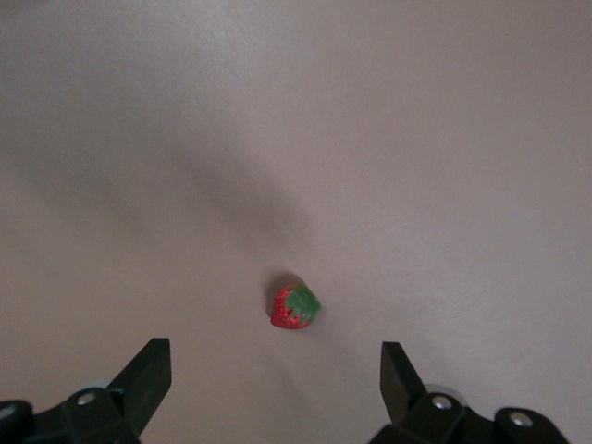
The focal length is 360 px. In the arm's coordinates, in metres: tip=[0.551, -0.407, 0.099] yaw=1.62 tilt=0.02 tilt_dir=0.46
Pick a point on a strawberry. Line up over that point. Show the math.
Strawberry: at (297, 307)
Spot straight below the gripper: (283, 300)
Error right in the picture ≈ 0.010 m
Error up in the picture ≈ -0.005 m
Picture right, in the arm's axes = (cos(yaw), sin(yaw)) = (cos(1.62), sin(1.62)) = (-0.049, 0.999)
Picture up, in the arm's axes = (-sin(yaw), cos(yaw)) = (-0.999, -0.049)
Move = error right × picture right + error up × picture up = 0.010 × (-0.049, 0.999) + (-0.005) × (-0.999, -0.049) = (0.005, 0.010) m
New position = tip + move = (0.551, -0.407) + (0.005, 0.010) = (0.556, -0.397) m
Distance to move = √(0.005² + 0.010²) = 0.011 m
Lined up before moving (within 0.02 m)? 0.011 < 0.02, so yes
